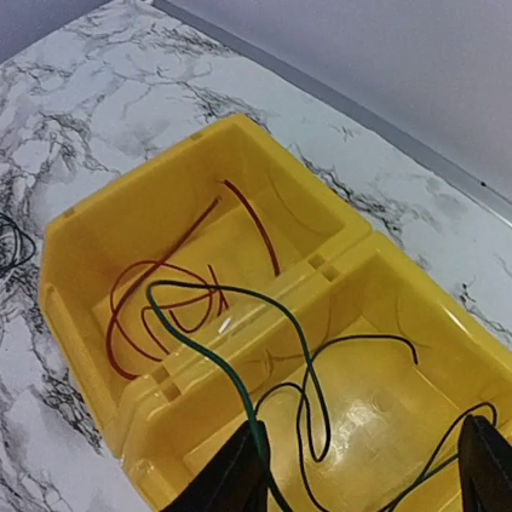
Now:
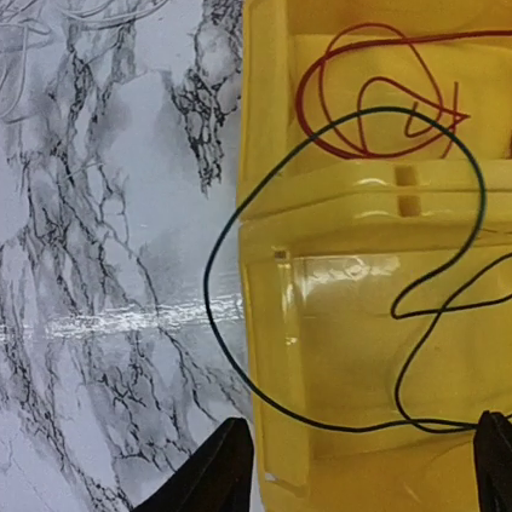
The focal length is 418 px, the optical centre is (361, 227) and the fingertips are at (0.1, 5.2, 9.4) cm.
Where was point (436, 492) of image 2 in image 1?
out of view
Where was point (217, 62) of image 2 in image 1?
[56, 359]
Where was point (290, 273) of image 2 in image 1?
[158, 474]
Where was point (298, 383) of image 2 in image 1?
out of view
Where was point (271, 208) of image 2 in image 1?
[122, 441]
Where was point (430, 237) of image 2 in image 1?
[227, 396]
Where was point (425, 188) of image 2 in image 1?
[175, 374]
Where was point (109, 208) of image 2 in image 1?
[50, 500]
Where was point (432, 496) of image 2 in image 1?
out of view
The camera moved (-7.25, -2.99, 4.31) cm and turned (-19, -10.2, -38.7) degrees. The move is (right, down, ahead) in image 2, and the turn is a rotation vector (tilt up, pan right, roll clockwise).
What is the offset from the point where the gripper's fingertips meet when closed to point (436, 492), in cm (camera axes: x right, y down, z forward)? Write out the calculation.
Same point in image 1: out of view, so can't triangulate
Estimated depth ≈ 14.6 cm
Right of the camera ≈ 3.1 cm
Down from the camera ≈ 10.8 cm
From the fingertips = (right, down, depth) - fingertips = (3.1, 10.8, 14.6) - (0.1, 5.2, 9.4) = (3.0, 5.6, 5.2) cm
Would the fingertips close on that exact spot? no
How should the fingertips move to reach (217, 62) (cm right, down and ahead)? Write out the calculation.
Same point in image 1: (56, 359)
Lens distortion: too large to triangulate
Estimated depth ≈ 20.2 cm
Right of the camera ≈ -7.7 cm
Down from the camera ≈ -8.8 cm
From the fingertips = (right, down, depth) - fingertips = (-7.7, -8.8, 20.2) - (0.1, 5.2, 9.4) = (-7.8, -14.0, 10.8) cm
Would the fingertips close on that exact spot? no
